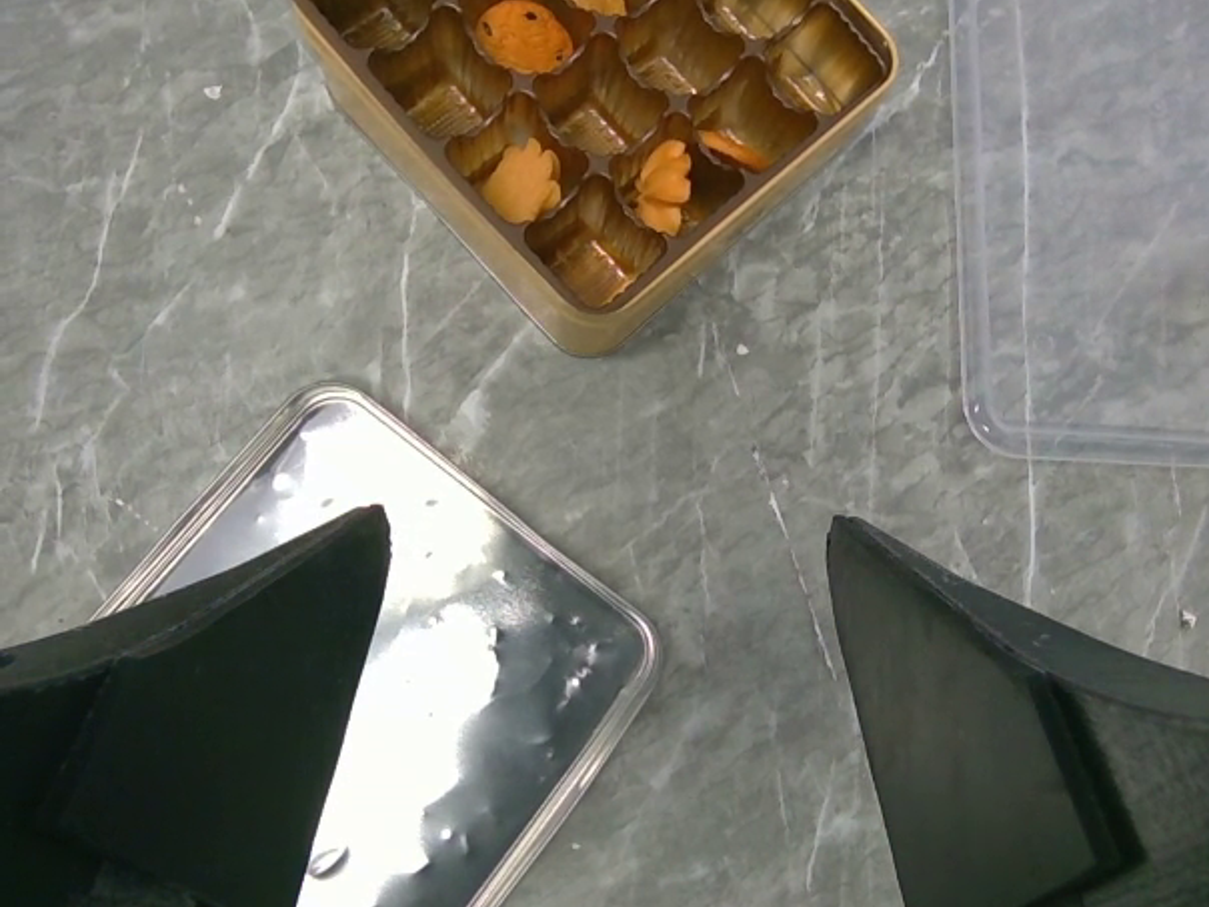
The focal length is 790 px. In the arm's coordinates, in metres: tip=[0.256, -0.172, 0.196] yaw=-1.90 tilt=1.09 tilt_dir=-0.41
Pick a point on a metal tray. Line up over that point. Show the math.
Metal tray: pixel (509, 671)
Spot straight below the gripper: (554, 564)
Gap right in the image ≈ -0.016 m
Gap up in the image ≈ -0.042 m
Image right, in the arm's axes = (cos(yaw), sin(yaw)) = (cos(-1.90), sin(-1.90)) = (-0.323, -0.946)
Image up, in the arm's axes = (-sin(yaw), cos(yaw)) = (0.946, -0.323)
Move = gap right × image right + gap up × image up = -0.016 × (-0.323, -0.946) + (-0.042) × (0.946, -0.323) = (-0.035, 0.029) m
Goal = tip + move = (0.256, -0.172) + (-0.035, 0.029) = (0.221, -0.143) m
Distance to move = √((-0.035)² + 0.029²) = 0.045 m
Already lined up (within 0.02 m)? 0.045 ≥ 0.02, so no
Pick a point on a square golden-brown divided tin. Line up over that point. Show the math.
Square golden-brown divided tin: pixel (745, 57)
Spot straight below the gripper: (554, 564)
Gap right in the image ≈ 0.066 m
Gap up in the image ≈ 0.201 m
Image right, in the arm's axes = (cos(yaw), sin(yaw)) = (cos(-1.90), sin(-1.90)) = (-0.323, -0.946)
Image up, in the arm's axes = (-sin(yaw), cos(yaw)) = (0.946, -0.323)
Move = gap right × image right + gap up × image up = 0.066 × (-0.323, -0.946) + 0.201 × (0.946, -0.323) = (0.169, -0.127) m
Goal = tip + move = (0.256, -0.172) + (0.169, -0.127) = (0.425, -0.299) m
Distance to move = √(0.169² + (-0.127)²) = 0.211 m
Already lined up (within 0.02 m)? 0.211 ≥ 0.02, so no
